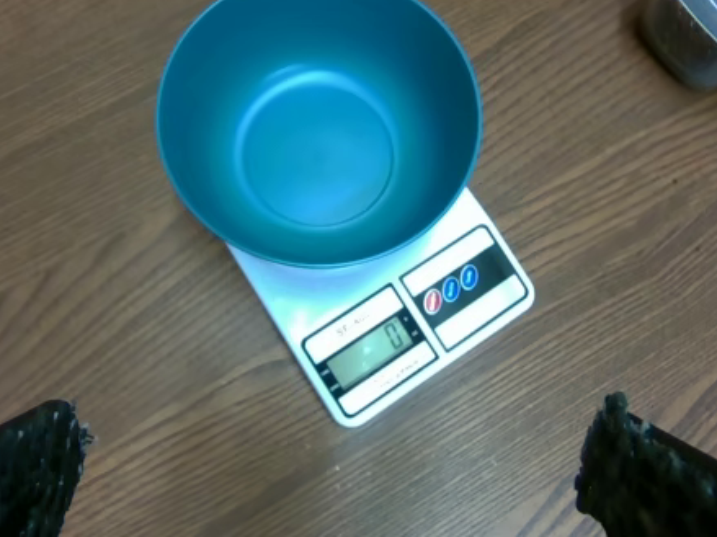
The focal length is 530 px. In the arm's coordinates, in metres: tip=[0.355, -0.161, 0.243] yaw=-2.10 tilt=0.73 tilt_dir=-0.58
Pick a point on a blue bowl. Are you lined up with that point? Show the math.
Blue bowl: pixel (319, 98)
Where the gripper would land, going straight down: (323, 405)
Error right in the image ≈ -0.007 m
Error up in the image ≈ 0.190 m
Image right, in the arm's axes = (cos(yaw), sin(yaw)) = (cos(-2.10), sin(-2.10)) = (-0.505, -0.863)
Image up, in the arm's axes = (-sin(yaw), cos(yaw)) = (0.863, -0.505)
Move = error right × image right + error up × image up = -0.007 × (-0.505, -0.863) + 0.190 × (0.863, -0.505) = (0.168, -0.090) m
New position = tip + move = (0.355, -0.161) + (0.168, -0.090) = (0.523, -0.251) m
Distance to move = √(0.168² + (-0.090)²) = 0.191 m
Lined up (within 0.02 m)? 0.191 ≥ 0.02, so no
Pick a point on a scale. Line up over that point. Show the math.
Scale: pixel (381, 319)
Where the gripper would land, going straight down: (323, 405)
Error right in the image ≈ 0.035 m
Error up in the image ≈ 0.052 m
Image right, in the arm's axes = (cos(yaw), sin(yaw)) = (cos(-2.10), sin(-2.10)) = (-0.505, -0.863)
Image up, in the arm's axes = (-sin(yaw), cos(yaw)) = (0.863, -0.505)
Move = error right × image right + error up × image up = 0.035 × (-0.505, -0.863) + 0.052 × (0.863, -0.505) = (0.027, -0.056) m
New position = tip + move = (0.355, -0.161) + (0.027, -0.056) = (0.382, -0.217) m
Distance to move = √(0.027² + (-0.056)²) = 0.062 m
Already lined up (within 0.02 m)? 0.062 ≥ 0.02, so no
